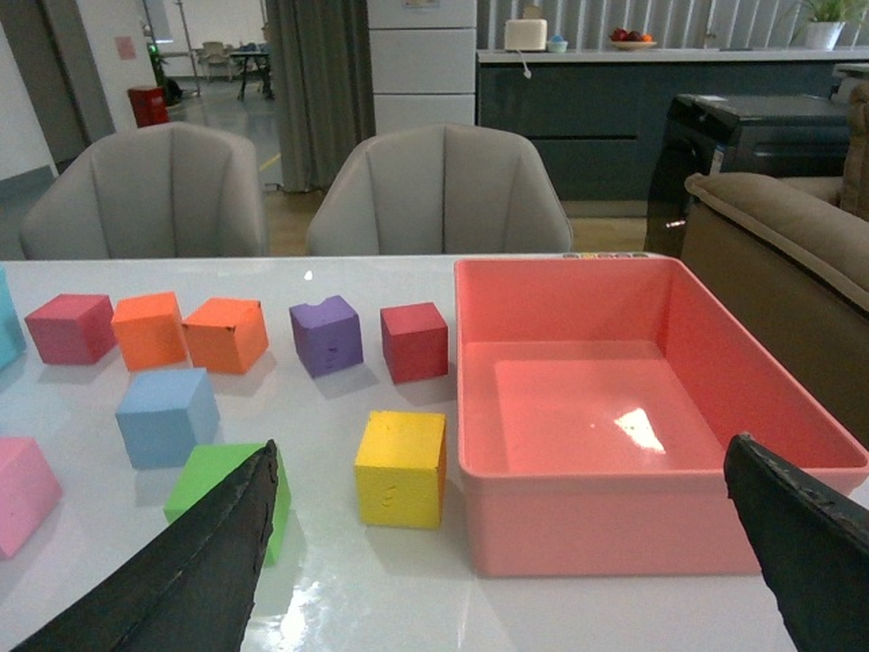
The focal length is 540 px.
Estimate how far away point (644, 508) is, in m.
0.325
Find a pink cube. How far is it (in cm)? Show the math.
Location: (71, 329)
Opposite edges: (67, 295), (72, 364)
Span in the image = √((72 − 67)² + (364 − 295)²) = 69 px
Actual span ≈ 8.0 cm
Depth = focal length × actual span / span in the image = 540 × 8.0 / 69 = 62.6 cm
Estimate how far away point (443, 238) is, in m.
1.063
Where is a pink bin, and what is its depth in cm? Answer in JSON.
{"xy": [611, 381], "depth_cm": 56.5}
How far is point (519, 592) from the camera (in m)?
0.363
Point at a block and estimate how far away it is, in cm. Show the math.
Location: (399, 467)
Opposite edges: (398, 527), (402, 412)
Span in the image = √((402 − 398)² + (527 − 412)²) = 115 px
Actual span ≈ 8.5 cm
Depth = focal length × actual span / span in the image = 540 × 8.5 / 115 = 39.9 cm
